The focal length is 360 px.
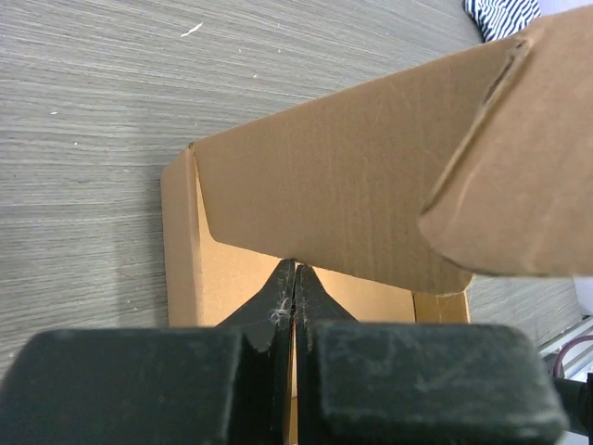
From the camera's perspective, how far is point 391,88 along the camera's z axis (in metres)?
0.089

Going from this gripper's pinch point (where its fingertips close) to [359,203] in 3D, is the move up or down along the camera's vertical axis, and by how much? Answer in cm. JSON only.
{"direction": "up", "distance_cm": 2.3}

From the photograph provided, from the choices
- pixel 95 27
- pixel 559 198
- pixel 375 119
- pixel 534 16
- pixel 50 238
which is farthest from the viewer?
pixel 534 16

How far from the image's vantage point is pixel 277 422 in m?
0.070

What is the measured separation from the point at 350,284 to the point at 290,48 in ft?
0.748

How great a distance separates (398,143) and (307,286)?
1.99 inches

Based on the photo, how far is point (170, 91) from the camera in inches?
10.68

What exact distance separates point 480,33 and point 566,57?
64.0 cm

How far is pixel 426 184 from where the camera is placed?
0.277 ft

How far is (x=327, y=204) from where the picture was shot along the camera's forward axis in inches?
4.54

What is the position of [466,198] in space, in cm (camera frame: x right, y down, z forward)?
(3.3, -0.5, 7.1)

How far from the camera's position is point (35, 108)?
0.724 feet

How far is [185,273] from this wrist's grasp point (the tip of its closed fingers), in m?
0.090

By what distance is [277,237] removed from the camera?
0.476 ft

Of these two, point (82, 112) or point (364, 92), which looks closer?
point (364, 92)

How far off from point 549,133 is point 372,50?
40.3 cm

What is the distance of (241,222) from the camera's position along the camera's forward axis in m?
0.169

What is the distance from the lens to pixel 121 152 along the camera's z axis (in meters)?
0.246

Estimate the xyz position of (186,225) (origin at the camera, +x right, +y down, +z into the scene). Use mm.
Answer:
(-62, 1, 205)

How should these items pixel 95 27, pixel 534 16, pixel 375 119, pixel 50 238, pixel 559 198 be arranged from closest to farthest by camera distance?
1. pixel 559 198
2. pixel 375 119
3. pixel 50 238
4. pixel 95 27
5. pixel 534 16

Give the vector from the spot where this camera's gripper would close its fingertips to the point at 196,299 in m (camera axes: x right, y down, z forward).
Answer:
(-0.054, 0.025, 0.053)

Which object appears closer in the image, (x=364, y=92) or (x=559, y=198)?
(x=559, y=198)

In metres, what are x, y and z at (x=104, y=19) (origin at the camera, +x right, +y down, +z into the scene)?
(-0.135, -0.143, 0.252)

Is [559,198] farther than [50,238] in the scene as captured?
No

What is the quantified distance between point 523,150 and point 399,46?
1.462ft

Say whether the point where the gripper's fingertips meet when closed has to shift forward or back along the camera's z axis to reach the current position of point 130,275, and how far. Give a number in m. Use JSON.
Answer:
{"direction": "forward", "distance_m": 0.088}

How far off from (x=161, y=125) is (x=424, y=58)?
0.372 m
